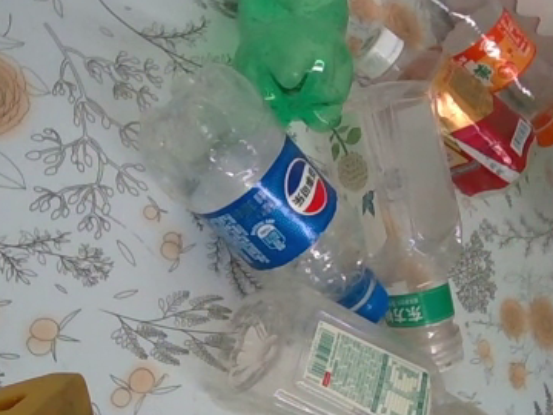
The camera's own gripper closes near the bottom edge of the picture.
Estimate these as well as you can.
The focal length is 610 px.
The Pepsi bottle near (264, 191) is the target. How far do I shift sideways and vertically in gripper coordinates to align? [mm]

24 left, 47 down

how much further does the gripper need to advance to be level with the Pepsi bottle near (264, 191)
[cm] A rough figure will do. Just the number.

16

